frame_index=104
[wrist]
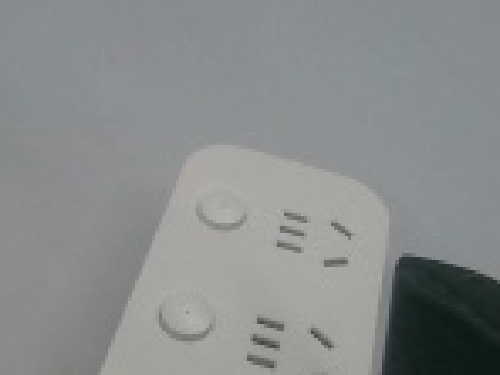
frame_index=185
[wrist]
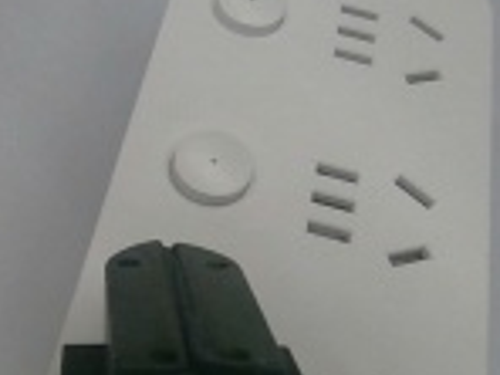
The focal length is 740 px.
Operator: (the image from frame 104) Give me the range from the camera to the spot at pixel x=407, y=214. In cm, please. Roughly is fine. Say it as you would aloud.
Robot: Thirty centimetres.
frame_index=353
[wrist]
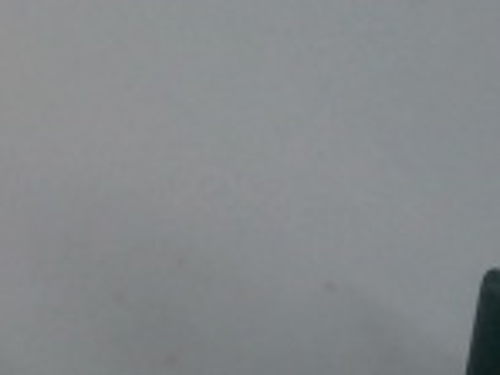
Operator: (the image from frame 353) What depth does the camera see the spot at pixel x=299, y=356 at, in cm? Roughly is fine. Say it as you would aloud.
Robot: Fourteen centimetres.
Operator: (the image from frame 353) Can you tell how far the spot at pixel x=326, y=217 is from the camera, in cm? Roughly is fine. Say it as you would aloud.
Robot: Seventeen centimetres.
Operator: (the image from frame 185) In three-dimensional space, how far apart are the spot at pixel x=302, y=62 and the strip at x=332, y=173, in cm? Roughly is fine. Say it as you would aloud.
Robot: Three centimetres.
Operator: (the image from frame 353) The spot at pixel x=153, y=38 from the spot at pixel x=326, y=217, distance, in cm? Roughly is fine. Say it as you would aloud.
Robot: Seven centimetres.
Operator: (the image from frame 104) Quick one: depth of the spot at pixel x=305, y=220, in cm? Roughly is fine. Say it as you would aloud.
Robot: Twenty-four centimetres.
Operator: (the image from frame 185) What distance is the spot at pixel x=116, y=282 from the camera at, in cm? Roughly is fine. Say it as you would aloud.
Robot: Nine centimetres.
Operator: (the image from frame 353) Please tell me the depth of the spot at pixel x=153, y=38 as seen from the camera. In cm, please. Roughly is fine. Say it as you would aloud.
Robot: Nineteen centimetres.
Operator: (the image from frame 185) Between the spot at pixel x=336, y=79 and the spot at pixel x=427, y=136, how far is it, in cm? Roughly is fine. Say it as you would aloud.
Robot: Two centimetres.
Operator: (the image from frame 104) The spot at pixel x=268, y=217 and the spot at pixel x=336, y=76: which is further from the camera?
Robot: The spot at pixel x=336, y=76.
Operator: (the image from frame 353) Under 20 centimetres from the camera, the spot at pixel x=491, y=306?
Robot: Yep.
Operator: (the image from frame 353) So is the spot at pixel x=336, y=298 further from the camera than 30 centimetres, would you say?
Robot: Nope.
